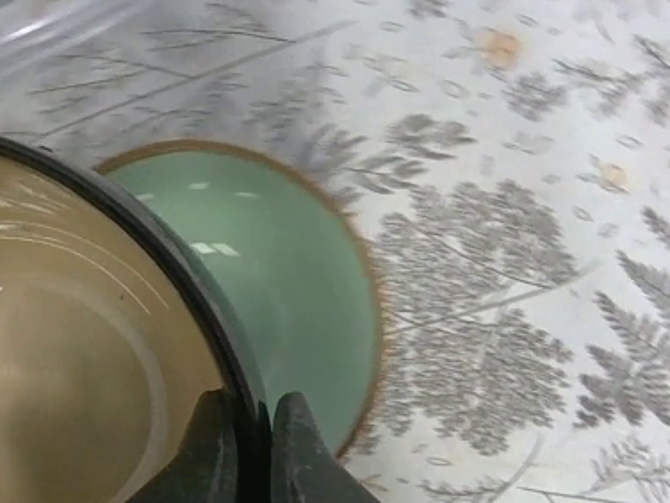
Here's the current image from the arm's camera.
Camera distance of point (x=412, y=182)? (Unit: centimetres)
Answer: Close to 30.6 cm.
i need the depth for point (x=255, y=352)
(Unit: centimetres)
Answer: Point (x=255, y=352) sits about 26.3 cm away.
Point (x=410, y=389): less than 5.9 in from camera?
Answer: no
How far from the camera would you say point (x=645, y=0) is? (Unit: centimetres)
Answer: Estimated at 31.8 cm.
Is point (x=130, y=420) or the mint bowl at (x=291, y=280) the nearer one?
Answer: Point (x=130, y=420) is in front.
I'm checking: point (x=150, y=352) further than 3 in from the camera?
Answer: yes
